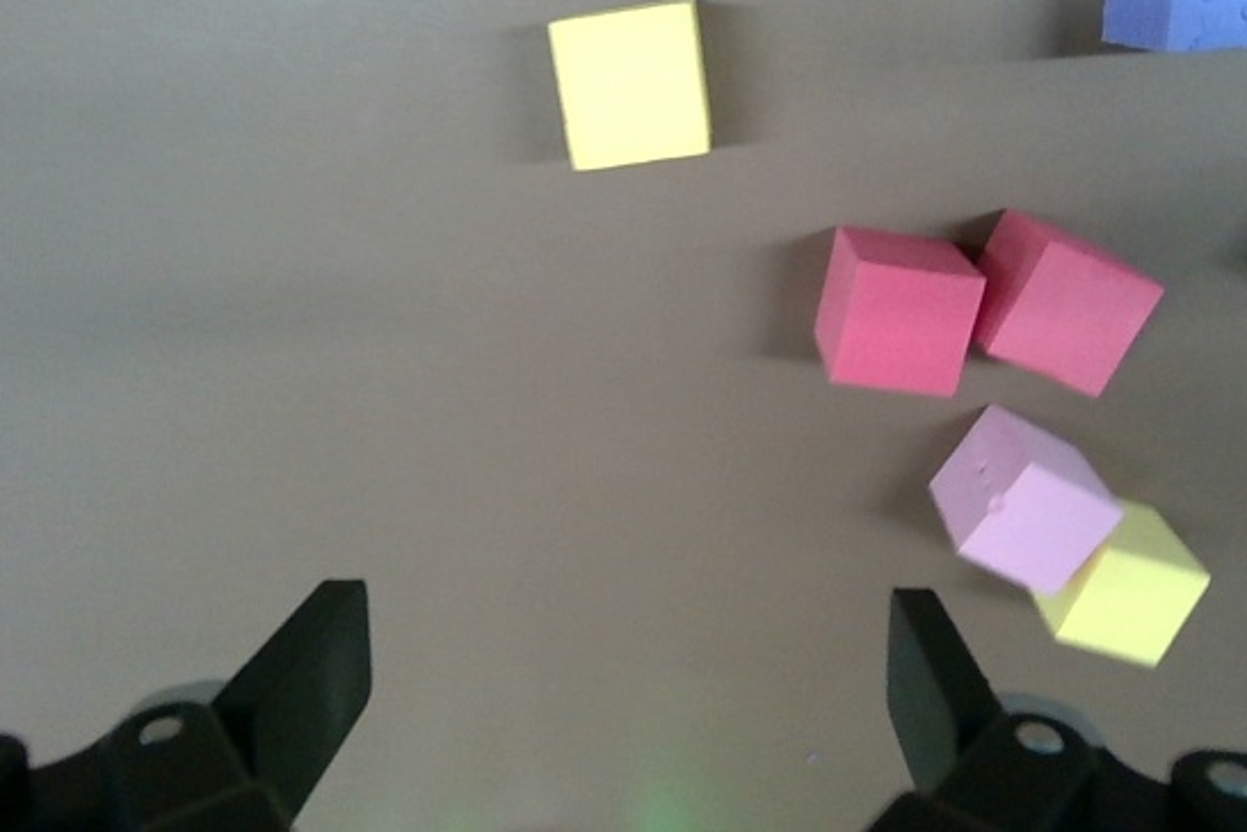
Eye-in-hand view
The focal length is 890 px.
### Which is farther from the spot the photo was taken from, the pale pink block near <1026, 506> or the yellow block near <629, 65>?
The pale pink block.

